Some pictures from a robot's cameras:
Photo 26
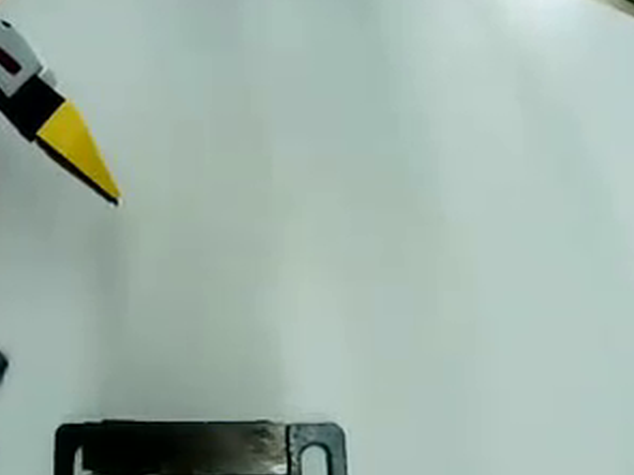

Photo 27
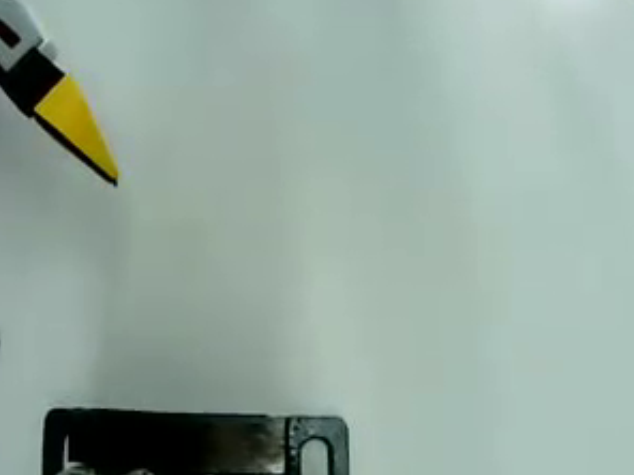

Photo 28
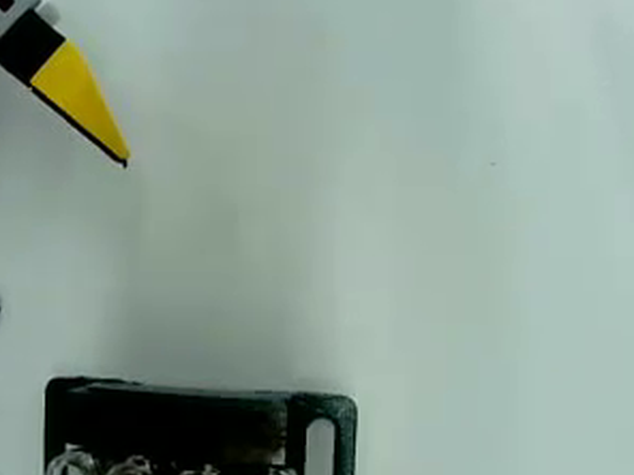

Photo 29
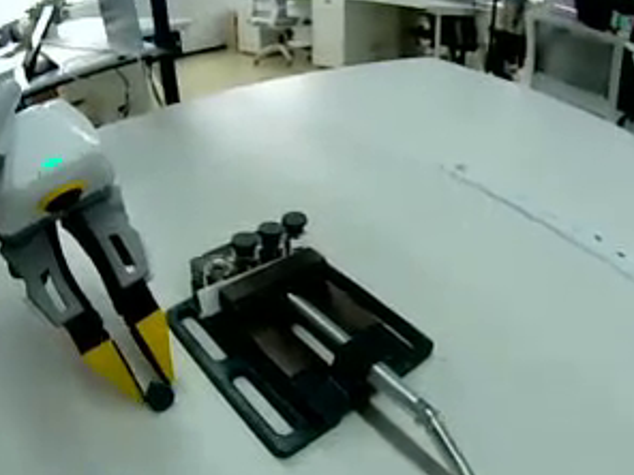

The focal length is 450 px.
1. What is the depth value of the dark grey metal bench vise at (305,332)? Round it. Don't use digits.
thirty centimetres
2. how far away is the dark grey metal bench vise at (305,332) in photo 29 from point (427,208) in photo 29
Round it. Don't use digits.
twenty-four centimetres
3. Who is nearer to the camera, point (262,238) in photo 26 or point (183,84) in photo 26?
point (262,238) in photo 26
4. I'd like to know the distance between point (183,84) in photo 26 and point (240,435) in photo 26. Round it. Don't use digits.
twenty-four centimetres
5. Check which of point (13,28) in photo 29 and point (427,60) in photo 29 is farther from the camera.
point (13,28) in photo 29
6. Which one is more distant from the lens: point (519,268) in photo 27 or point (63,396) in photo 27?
point (519,268) in photo 27
